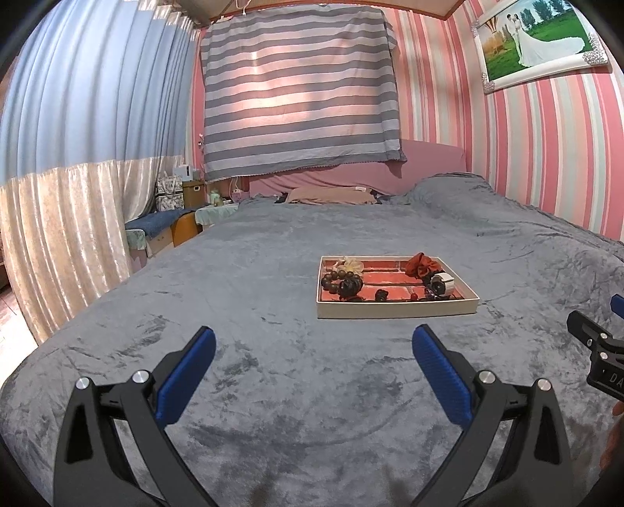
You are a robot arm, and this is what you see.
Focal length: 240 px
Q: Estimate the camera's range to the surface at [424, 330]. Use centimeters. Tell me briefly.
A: Along the camera's viewing axis, the surface at [424, 330] is 10.3 centimeters out.
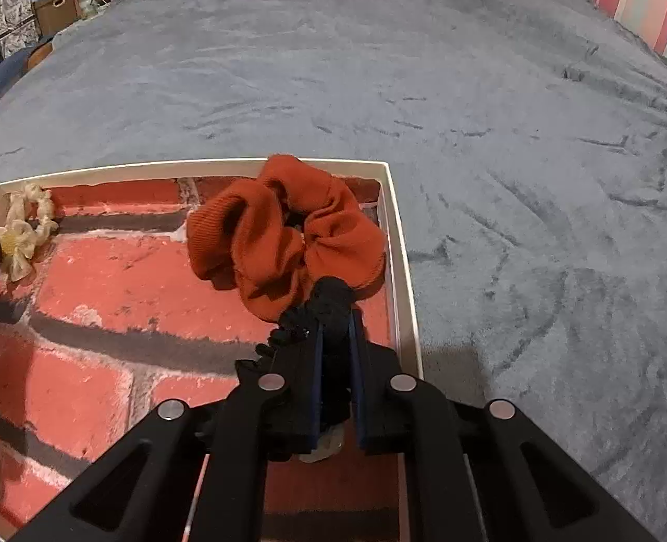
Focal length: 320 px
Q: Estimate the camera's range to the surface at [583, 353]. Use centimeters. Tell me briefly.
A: Along the camera's viewing axis, the surface at [583, 353] is 14.6 centimeters out.
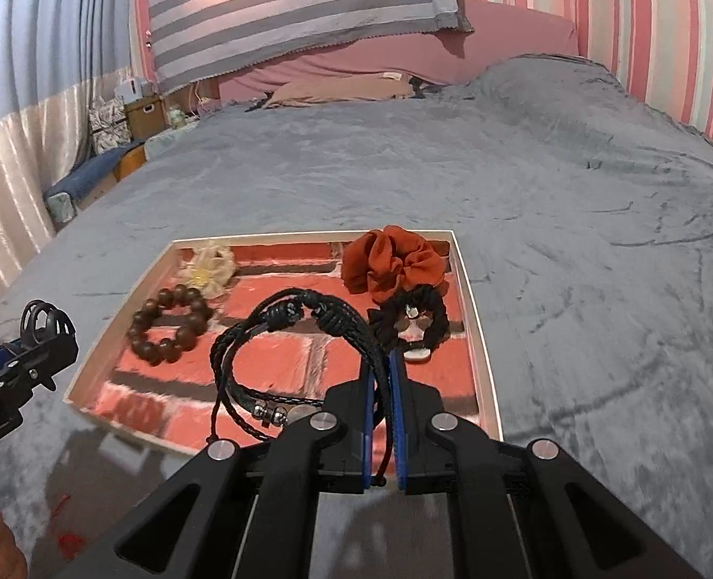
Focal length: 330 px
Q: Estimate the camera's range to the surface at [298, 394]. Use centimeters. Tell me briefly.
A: Along the camera's viewing axis, the surface at [298, 394] is 22.8 centimeters out.
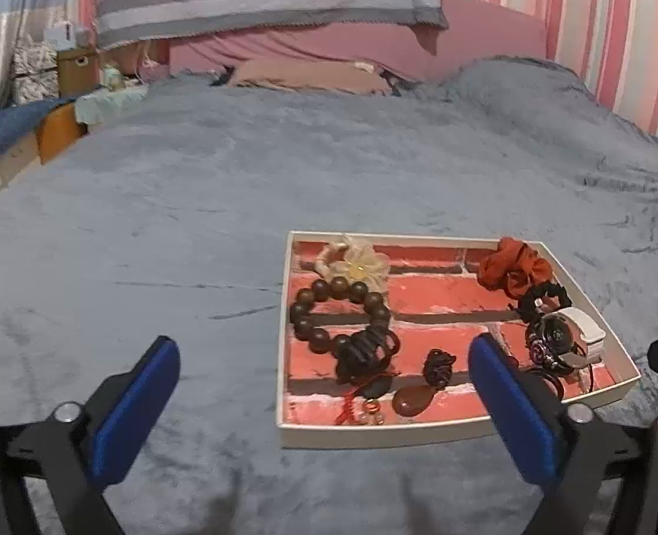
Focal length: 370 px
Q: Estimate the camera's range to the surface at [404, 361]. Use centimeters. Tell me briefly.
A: Along the camera's viewing axis, the surface at [404, 361] is 30.9 centimeters out.
